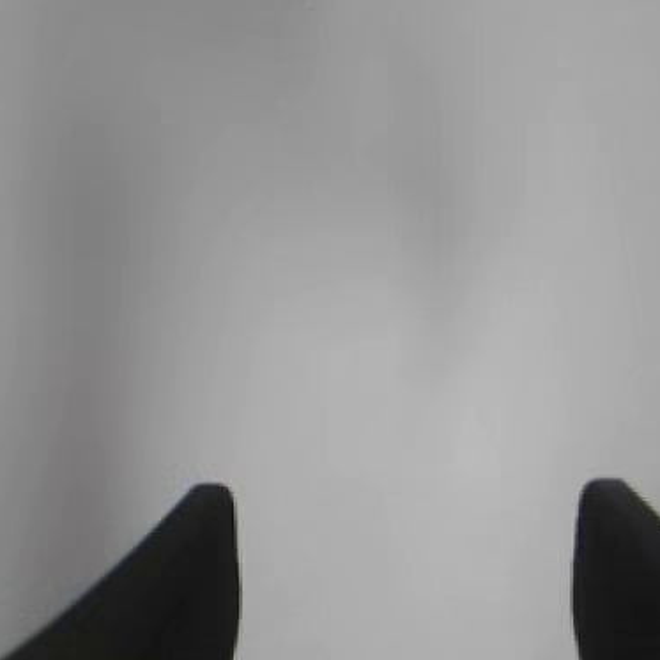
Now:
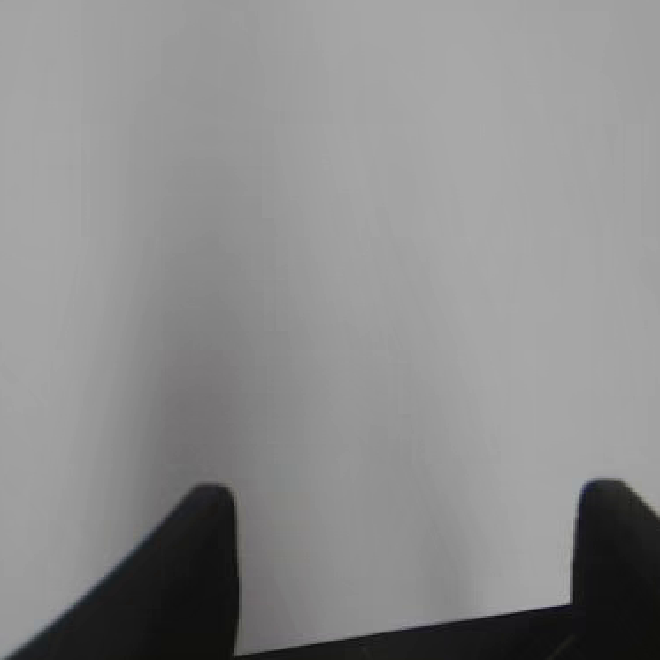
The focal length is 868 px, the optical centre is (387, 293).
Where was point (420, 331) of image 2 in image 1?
[259, 501]
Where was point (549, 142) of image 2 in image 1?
[449, 284]
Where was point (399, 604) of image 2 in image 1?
out of view
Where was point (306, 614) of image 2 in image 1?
out of view
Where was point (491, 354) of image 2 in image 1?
[338, 537]
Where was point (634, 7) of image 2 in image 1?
[595, 107]
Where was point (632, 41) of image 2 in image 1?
[582, 157]
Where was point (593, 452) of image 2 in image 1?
[435, 654]
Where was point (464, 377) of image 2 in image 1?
[304, 559]
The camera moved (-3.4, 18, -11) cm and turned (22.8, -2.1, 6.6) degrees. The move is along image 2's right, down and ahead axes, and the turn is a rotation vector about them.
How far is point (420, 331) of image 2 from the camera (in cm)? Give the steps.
In image 1: (259, 501)
Lens distortion: small
With the camera's turn undone = (259, 501) rotated by (-22.8, 2.1, -6.6) degrees = (321, 943)
Parallax in y = 943 − 331 = 612 px
Pixels from centre = 943 − 293 = 650 px
Depth = (focal length × move down − pixels from centre × move ahead) ÷ parallax = (868 × 18 − 650 × (-11)) ÷ 612 = (15624 − (-7150)) ÷ 612 = 22774 ÷ 612 = 37.2 cm
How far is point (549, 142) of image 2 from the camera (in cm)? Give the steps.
In image 1: (449, 284)
Lens distortion: small
With the camera's turn undone = (449, 284) rotated by (-22.8, 2.1, -6.6) degrees = (507, 637)
Parallax in y = 637 − 142 = 495 px
Pixels from centre = 637 − 293 = 344 px
Depth = (focal length × move down − pixels from centre × move ahead) ÷ parallax = (868 × 18 − 344 × (-11)) ÷ 495 = (15624 − (-3784)) ÷ 495 = 19408 ÷ 495 = 39.2 cm
